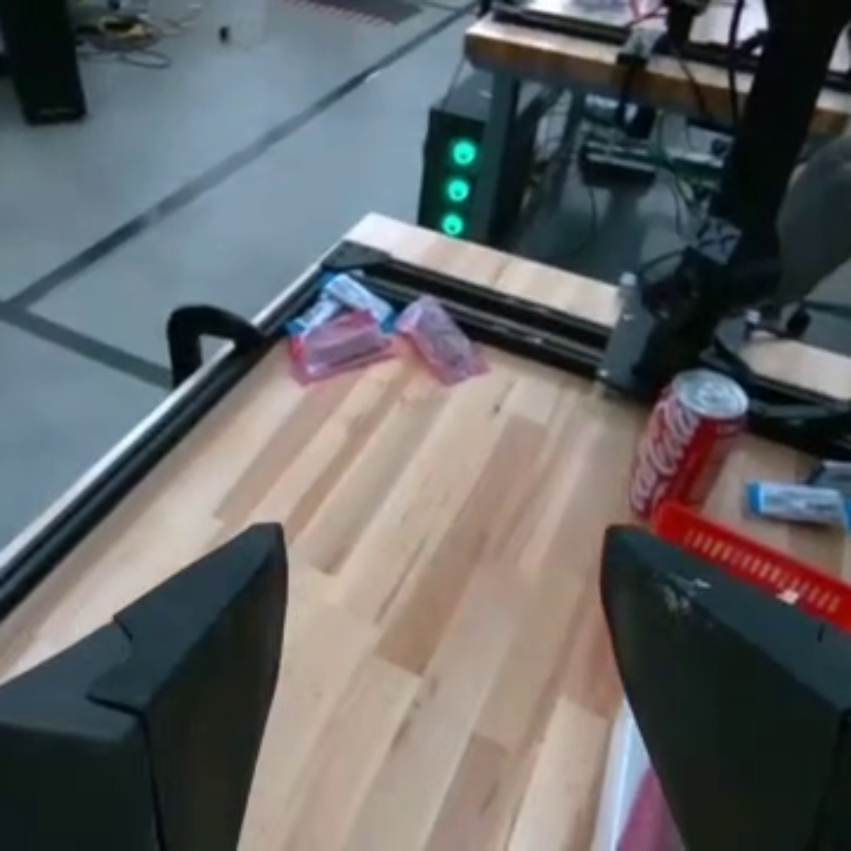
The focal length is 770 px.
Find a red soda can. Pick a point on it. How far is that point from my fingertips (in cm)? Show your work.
Where the fingertips would meet: at (453, 566), depth ≈ 11.0 cm
Red soda can: at (696, 424), depth ≈ 55.4 cm
Forward = object depth − fingertip depth = 55.4 − 11.0 = 44.4 cm
Right of the fingertips ≈ 21.7 cm
Down from the fingertips ≈ -2.5 cm
Total distance = √(forward² + right² + down²) = √(44.4² + 21.7² + (-2.5)²) = 49.5 cm
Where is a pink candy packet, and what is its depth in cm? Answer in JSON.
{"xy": [443, 346], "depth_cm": 77.5}
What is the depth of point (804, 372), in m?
0.80
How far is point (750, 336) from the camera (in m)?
0.84
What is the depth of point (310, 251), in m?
2.60
